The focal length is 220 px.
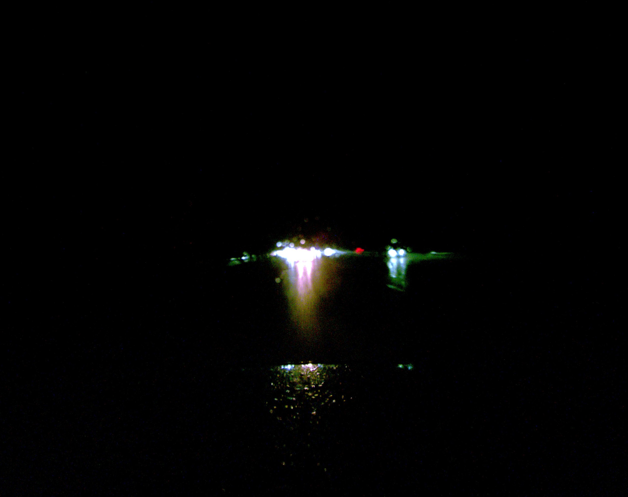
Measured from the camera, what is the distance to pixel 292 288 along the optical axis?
9821 mm

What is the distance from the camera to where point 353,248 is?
2863 millimetres

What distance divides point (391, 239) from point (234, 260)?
22193 mm

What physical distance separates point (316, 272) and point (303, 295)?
7.88 meters

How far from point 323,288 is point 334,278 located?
9.08ft

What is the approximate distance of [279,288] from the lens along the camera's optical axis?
987cm

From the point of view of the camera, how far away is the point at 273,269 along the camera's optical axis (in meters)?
20.2

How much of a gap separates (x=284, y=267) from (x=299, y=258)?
33.4 ft

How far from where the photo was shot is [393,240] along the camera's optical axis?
9.62ft

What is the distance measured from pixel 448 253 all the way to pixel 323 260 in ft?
47.5

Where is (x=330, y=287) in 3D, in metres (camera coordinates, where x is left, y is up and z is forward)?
(-0.68, -1.58, 9.57)

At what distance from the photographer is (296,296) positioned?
7.97 meters

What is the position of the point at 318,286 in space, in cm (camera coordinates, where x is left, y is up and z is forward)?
(-17, -160, 993)

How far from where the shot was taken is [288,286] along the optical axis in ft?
34.5

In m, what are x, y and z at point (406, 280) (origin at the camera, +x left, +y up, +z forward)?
(-4.33, -1.38, 10.43)

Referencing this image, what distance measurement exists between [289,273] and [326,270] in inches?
110

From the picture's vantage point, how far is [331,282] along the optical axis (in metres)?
11.0

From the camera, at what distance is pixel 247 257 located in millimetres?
31045
